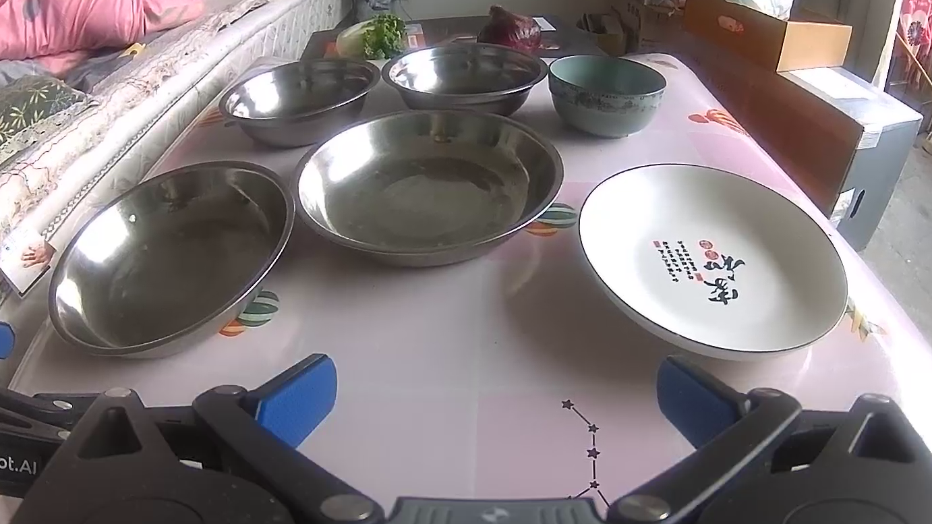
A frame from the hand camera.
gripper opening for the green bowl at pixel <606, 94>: 101 mm
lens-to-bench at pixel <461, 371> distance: 261 mm
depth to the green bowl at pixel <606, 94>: 414 mm
